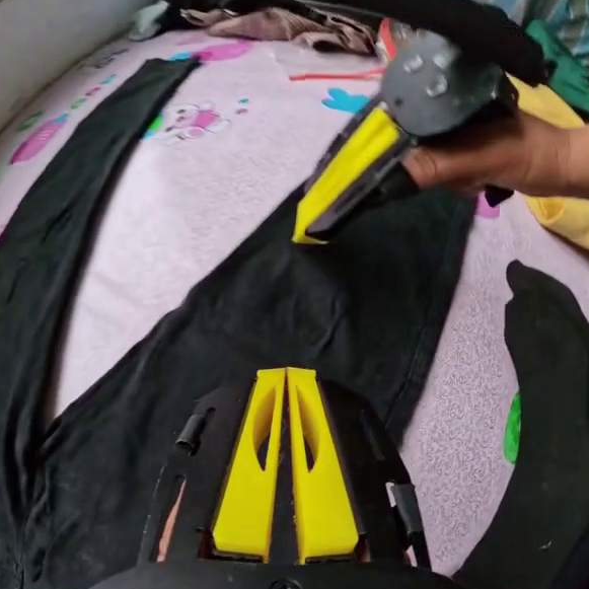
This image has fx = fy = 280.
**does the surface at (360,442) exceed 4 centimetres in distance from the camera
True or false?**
true

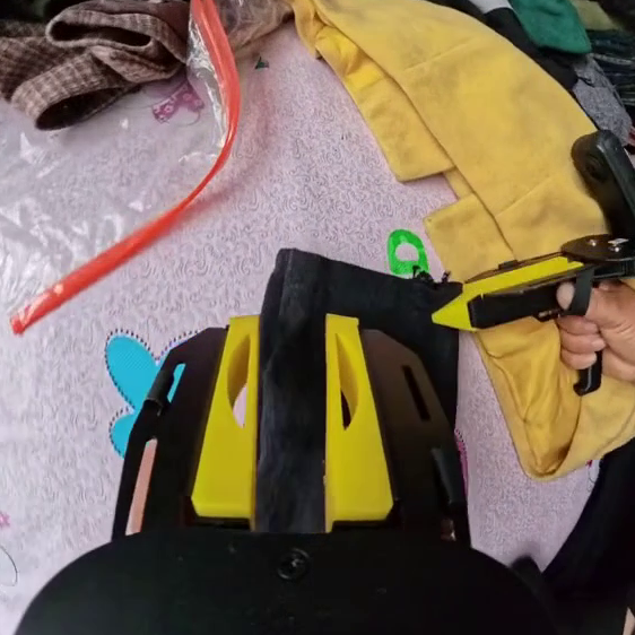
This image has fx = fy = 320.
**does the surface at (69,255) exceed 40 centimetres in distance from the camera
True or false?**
false

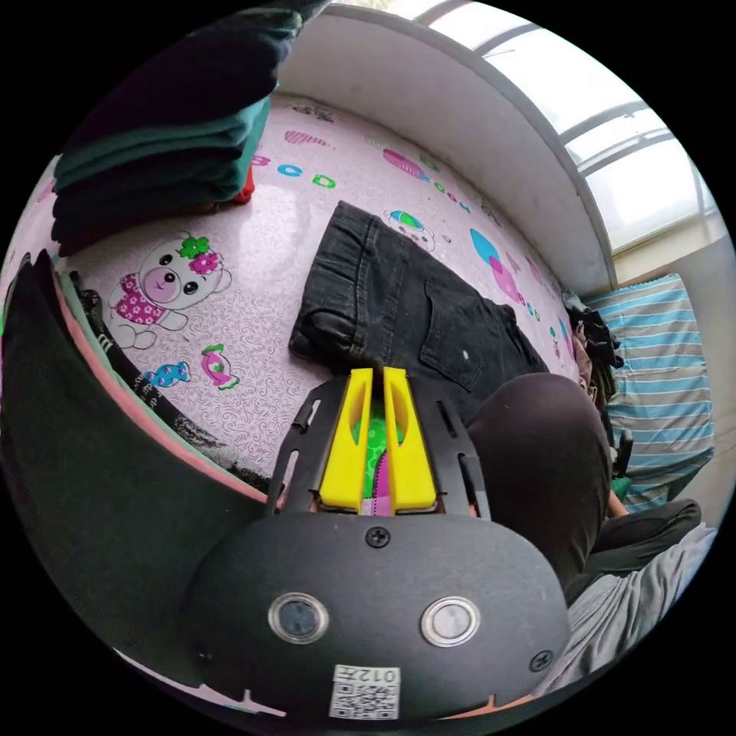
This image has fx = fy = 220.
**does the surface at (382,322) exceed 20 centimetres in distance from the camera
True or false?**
true

